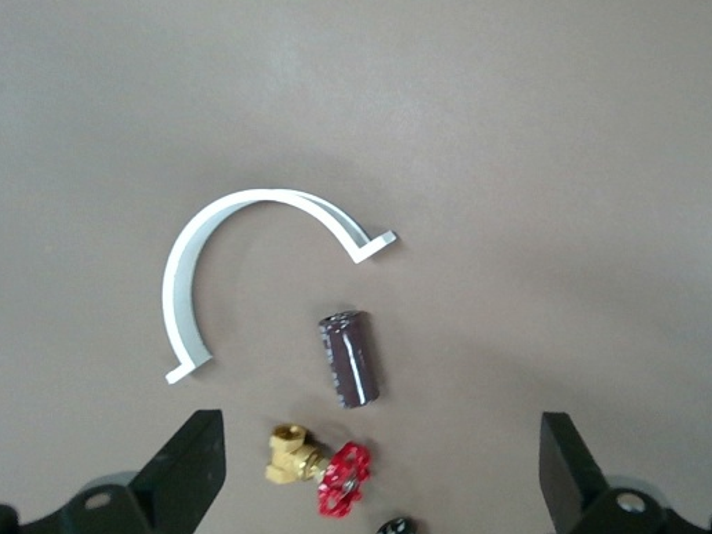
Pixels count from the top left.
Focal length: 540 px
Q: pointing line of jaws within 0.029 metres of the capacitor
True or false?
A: false
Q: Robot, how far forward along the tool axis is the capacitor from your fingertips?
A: That'd be 0.198 metres.
